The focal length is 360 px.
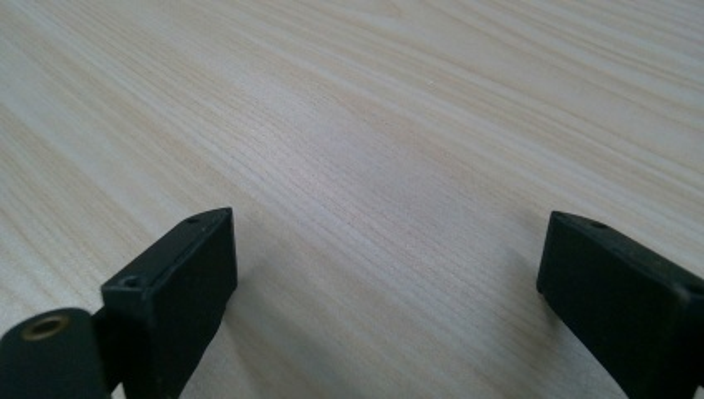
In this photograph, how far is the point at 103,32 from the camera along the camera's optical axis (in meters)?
0.154

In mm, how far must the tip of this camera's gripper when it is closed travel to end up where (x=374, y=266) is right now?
15

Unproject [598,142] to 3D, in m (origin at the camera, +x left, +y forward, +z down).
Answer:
(-0.087, 0.126, -0.020)

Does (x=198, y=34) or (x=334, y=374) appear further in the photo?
(x=198, y=34)

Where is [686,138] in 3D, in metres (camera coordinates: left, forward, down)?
(-0.118, 0.127, -0.021)

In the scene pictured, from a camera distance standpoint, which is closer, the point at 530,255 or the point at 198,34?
the point at 530,255

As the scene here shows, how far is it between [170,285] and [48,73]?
0.449 ft

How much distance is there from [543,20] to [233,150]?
14.2 centimetres

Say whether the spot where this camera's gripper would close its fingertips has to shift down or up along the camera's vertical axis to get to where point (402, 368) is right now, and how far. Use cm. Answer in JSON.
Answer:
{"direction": "down", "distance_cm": 3.7}

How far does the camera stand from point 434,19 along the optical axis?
0.515ft

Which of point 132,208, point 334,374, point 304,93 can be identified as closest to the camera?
point 334,374

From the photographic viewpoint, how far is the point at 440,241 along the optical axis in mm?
109

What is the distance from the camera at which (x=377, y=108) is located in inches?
5.24

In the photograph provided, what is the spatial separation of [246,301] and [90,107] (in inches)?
3.88

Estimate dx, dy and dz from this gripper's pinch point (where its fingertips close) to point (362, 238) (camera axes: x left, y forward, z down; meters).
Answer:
(0.005, -0.003, 0.005)

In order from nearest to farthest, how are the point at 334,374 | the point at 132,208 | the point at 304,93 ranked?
the point at 334,374 < the point at 132,208 < the point at 304,93

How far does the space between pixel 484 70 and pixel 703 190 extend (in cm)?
8.3

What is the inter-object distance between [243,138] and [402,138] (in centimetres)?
5.6

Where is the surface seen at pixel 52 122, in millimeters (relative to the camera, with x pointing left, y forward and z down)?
(109, 131, -28)

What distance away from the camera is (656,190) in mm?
117

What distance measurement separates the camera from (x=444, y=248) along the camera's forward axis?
108 millimetres

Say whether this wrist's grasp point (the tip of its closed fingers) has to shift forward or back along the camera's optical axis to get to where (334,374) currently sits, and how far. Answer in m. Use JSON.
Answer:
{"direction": "back", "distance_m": 0.020}

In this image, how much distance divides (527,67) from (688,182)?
0.067 m

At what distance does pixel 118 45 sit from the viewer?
150 mm

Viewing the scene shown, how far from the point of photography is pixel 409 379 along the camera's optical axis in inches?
3.62

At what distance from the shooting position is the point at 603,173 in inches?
4.73

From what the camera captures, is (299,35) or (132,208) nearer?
(132,208)
